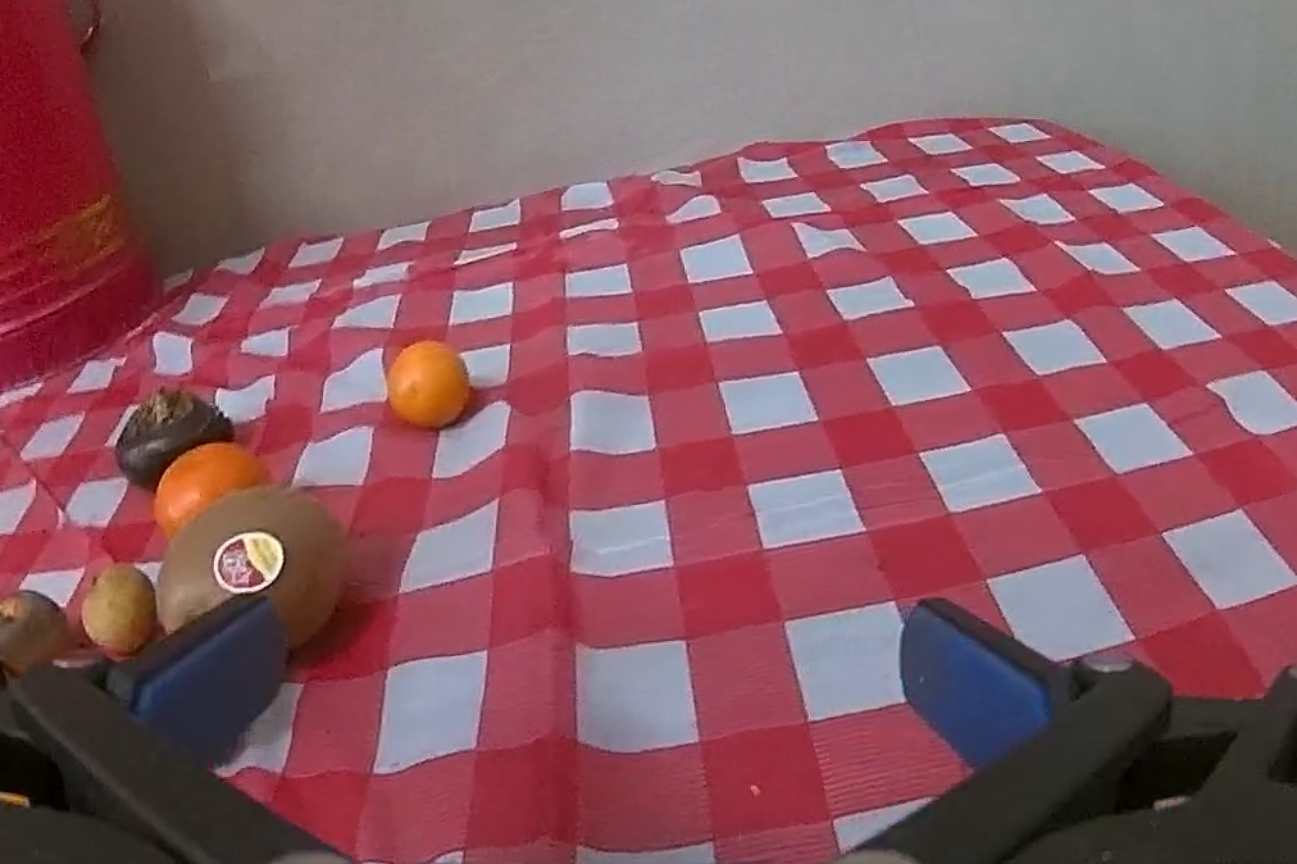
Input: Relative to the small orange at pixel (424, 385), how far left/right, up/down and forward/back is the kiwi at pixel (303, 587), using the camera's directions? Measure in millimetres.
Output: 17 left, 53 down and 97 back
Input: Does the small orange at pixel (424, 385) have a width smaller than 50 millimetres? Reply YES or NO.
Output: YES
